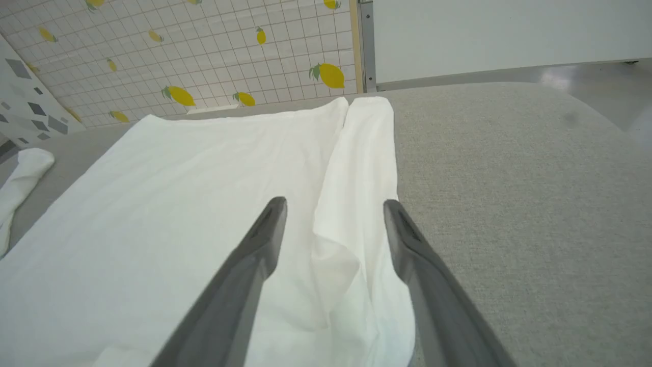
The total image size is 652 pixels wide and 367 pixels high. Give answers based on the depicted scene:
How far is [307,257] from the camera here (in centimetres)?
19.9

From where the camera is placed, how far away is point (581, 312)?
0.486ft

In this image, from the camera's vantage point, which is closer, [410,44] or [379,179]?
[379,179]

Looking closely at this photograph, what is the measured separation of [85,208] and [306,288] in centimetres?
28.9

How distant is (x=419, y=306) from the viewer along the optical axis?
2.78 inches

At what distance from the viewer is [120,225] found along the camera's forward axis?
0.255 m

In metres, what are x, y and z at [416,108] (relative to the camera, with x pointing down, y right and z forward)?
(-0.103, 0.125, 0.344)

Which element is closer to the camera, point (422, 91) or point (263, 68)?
point (422, 91)

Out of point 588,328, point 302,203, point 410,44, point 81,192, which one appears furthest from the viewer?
point 410,44

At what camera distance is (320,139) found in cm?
30.9

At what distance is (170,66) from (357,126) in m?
0.917

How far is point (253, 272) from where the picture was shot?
0.241 ft

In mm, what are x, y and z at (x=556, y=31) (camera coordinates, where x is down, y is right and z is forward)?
(-546, 829, 858)

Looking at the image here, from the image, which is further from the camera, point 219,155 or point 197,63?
point 197,63

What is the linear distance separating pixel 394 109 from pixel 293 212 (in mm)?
212

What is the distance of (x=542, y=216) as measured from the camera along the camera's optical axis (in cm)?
20.0

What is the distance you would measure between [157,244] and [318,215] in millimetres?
154

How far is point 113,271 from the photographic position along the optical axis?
21.8 centimetres

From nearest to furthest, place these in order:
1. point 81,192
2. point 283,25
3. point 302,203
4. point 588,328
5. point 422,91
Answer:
point 588,328
point 302,203
point 81,192
point 422,91
point 283,25

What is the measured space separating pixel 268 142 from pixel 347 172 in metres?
0.126

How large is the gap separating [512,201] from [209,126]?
1.296ft

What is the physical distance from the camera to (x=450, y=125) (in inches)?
11.88

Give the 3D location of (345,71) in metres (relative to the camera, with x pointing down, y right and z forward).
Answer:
(-0.382, 0.067, 0.858)
